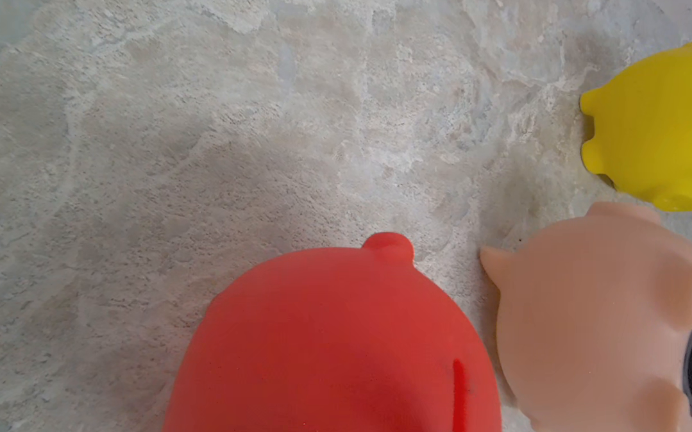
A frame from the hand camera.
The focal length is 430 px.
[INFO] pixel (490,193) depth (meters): 0.291
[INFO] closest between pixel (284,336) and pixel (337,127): pixel (284,336)
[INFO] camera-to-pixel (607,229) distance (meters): 0.222
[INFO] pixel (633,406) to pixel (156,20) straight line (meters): 0.256
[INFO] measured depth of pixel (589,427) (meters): 0.208
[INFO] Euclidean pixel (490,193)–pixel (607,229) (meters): 0.079
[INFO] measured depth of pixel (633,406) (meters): 0.194
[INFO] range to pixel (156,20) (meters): 0.179
